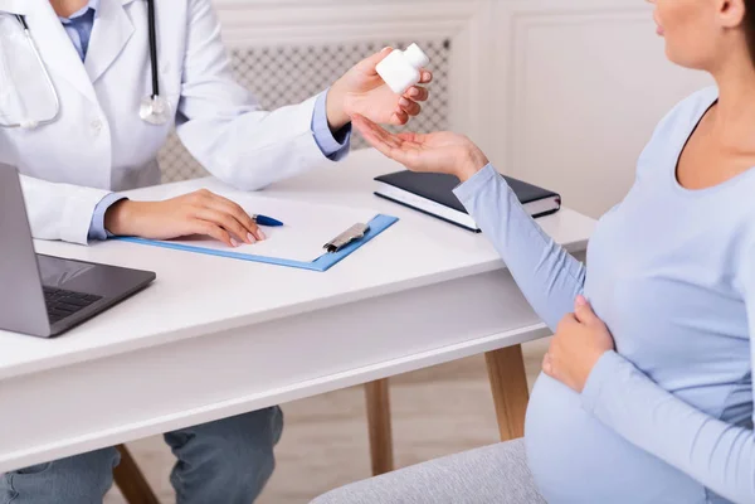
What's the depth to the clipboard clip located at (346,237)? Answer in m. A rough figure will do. Close to 1.58 m.
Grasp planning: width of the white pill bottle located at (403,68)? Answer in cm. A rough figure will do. I'd say 4 cm.
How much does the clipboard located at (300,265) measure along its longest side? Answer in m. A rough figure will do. 0.30 m or so.
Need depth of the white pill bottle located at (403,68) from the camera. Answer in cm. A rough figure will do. I'd say 158 cm.
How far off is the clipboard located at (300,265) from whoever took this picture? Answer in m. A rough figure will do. 1.52 m, roughly.
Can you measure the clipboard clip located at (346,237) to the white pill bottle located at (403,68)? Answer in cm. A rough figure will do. Roughly 20 cm in a straight line.
